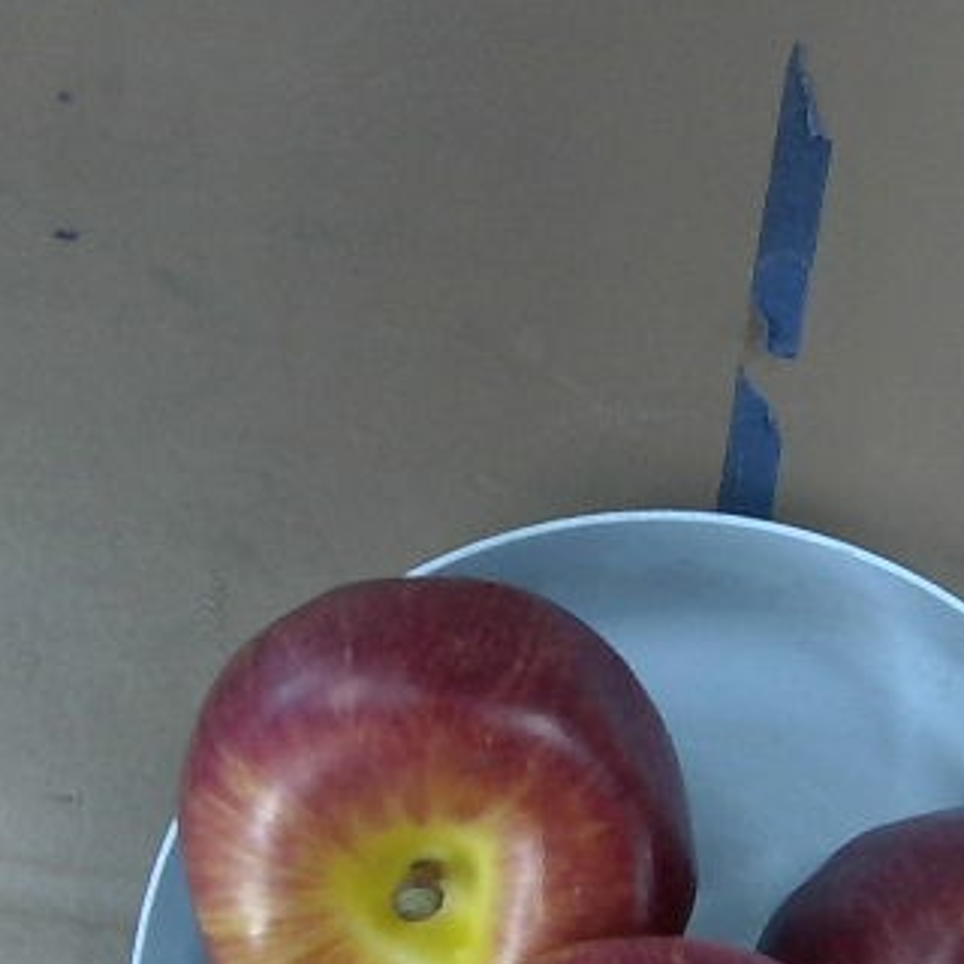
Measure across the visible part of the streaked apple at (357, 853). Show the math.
Real span ≈ 6.8 cm
Opposite edges: (209, 952), (632, 673)
Span in pixels = √((632 − 209)² + (952 − 673)²) = 507 px
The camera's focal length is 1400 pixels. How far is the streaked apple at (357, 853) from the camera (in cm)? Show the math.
Depth = focal length × real span / span in pixels = 1400 × 6.8 / 507 = 18.8 cm
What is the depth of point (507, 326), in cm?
24.3
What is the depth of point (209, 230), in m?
0.243
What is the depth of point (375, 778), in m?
0.180
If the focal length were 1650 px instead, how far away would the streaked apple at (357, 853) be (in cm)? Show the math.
Depth = focal length × real span / span in pixels = 1650 × 6.8 / 507 = 22.1 cm
